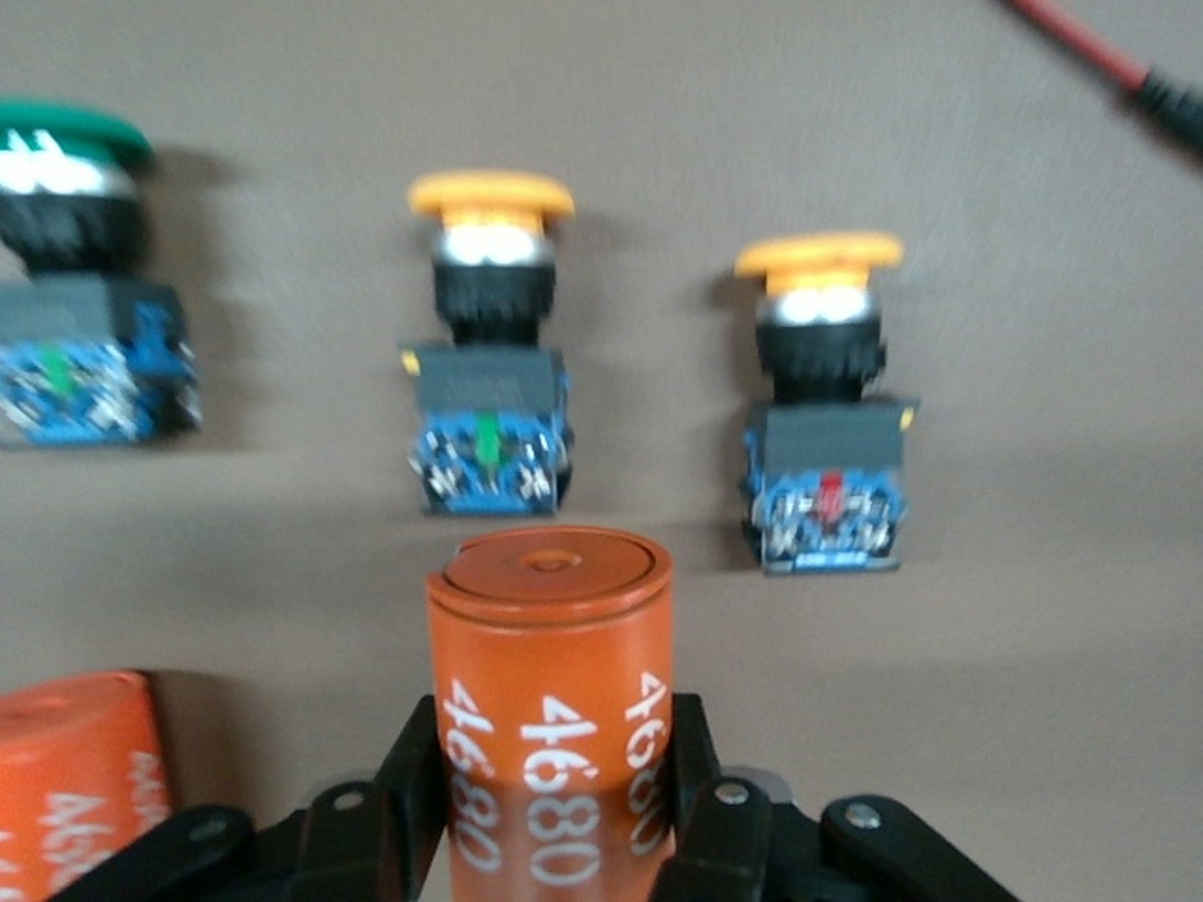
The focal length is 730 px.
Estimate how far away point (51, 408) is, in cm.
17.3
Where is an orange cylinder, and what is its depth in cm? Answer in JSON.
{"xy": [549, 615], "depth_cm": 11.2}
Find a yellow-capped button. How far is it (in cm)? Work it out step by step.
Location: (465, 198)
Edges: (408, 193), (573, 207)
Span in the image = √((573 − 408)² + (207 − 193)²) = 166 px
True span ≈ 3.7 cm
Distance from the camera = focal length × true span / span in the image = 730 × 3.7 / 166 = 16.3 cm
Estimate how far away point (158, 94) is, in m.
0.189
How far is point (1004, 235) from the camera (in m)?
0.189
